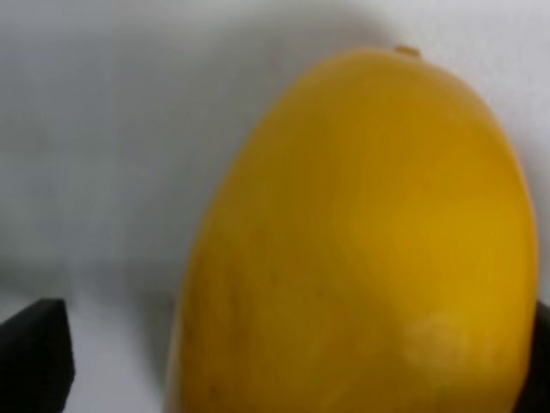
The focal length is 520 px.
Please report the distance between the lens and the point at (197, 156).
a. 69 mm b. 25 mm c. 113 mm d. 42 mm
-> c
If I drew a straight line from the point at (164, 240) to the point at (53, 110), how long would it be?
a. 37 mm b. 65 mm
-> a
The point at (59, 161) is how far from the camera?
a. 117 mm b. 54 mm
-> a
Could you estimate how far the point at (174, 119) is from the camera?
a. 64 mm b. 21 mm c. 111 mm d. 37 mm
-> c
Tell me if the point at (141, 246) is nearer to the camera than 70 mm.
a. No b. Yes
-> a
Work out how far the point at (59, 161) is from the point at (125, 327).
a. 44 mm b. 112 mm c. 70 mm
-> a
Distance from camera to the point at (125, 327): does it exceed 80 mm?
a. No b. Yes
-> b
